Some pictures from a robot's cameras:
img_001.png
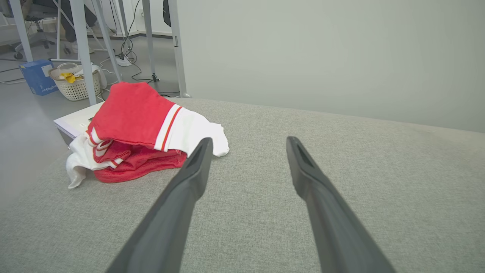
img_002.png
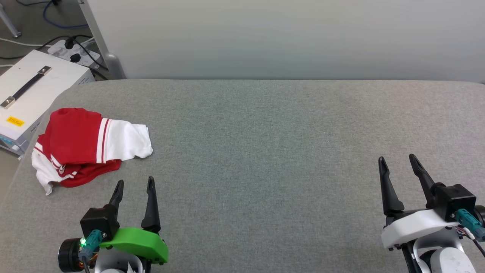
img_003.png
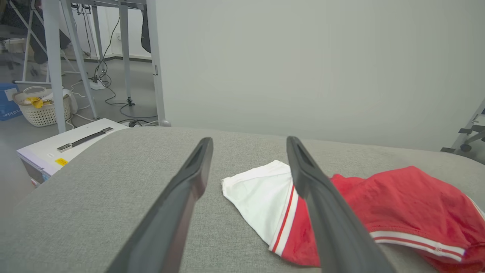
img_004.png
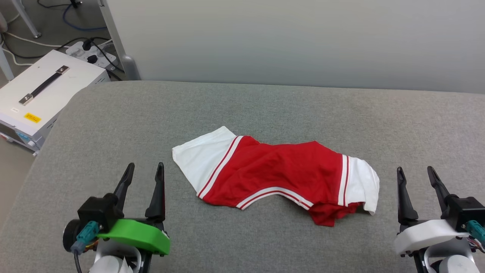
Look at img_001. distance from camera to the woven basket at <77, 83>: 0.970m.
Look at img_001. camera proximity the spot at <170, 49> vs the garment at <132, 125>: The garment at <132, 125>.
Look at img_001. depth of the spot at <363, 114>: 0.617m.
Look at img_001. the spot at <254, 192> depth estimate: 0.231m.
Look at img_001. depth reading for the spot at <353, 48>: 0.513m.
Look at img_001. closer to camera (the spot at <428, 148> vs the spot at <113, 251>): The spot at <113, 251>.
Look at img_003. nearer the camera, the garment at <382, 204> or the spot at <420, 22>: The garment at <382, 204>.
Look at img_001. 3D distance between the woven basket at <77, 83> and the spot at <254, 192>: 1.215m.
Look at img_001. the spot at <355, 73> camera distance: 0.549m.
